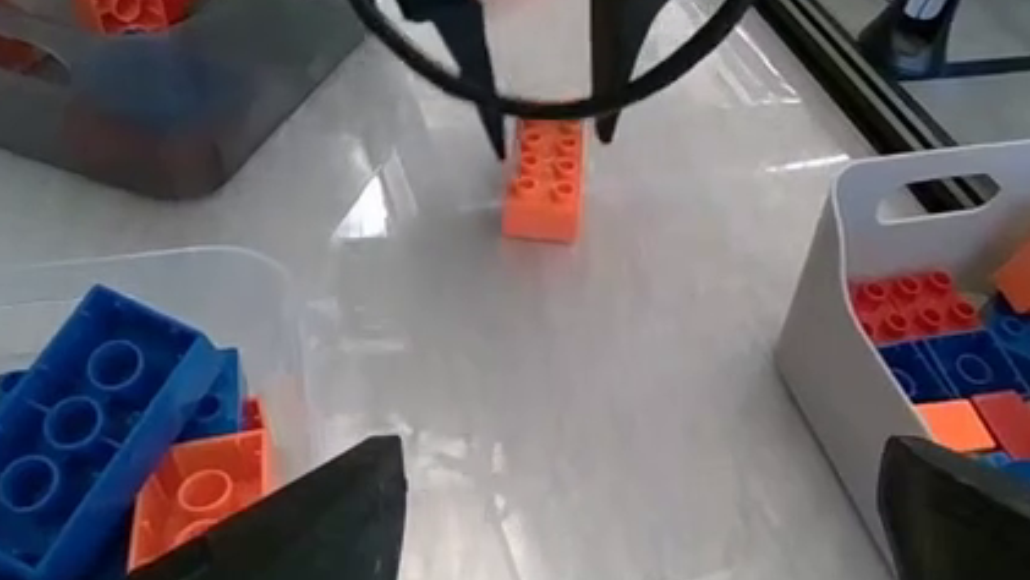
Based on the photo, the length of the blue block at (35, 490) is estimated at six centimetres.
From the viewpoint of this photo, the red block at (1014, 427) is twenty-seven centimetres away.
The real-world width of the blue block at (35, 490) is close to four centimetres.
